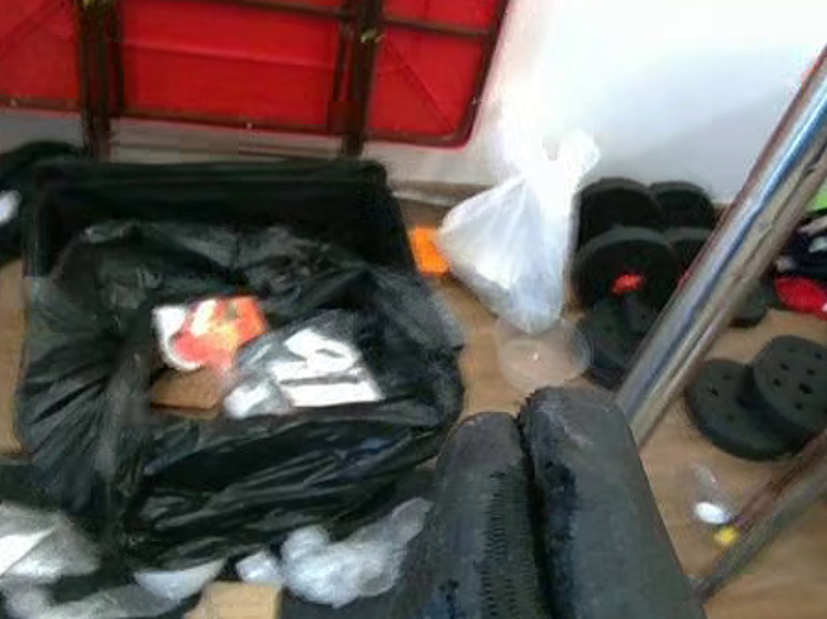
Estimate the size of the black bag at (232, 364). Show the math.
Physical size ~ 46.9 cm
Edge pixels: (23, 364), (456, 364)
Size in the image = 456 - 23 = 433 px
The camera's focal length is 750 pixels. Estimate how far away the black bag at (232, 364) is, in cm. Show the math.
Depth = focal length * physical size / size in the image = 750 * 46.9 / 433 = 81.2 cm
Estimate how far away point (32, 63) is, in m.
1.016
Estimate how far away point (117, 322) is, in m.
0.865
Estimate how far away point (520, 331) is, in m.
1.270
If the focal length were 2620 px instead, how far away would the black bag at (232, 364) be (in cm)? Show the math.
Depth = focal length * physical size / size in the image = 2620 * 46.9 / 433 = 283.8 cm
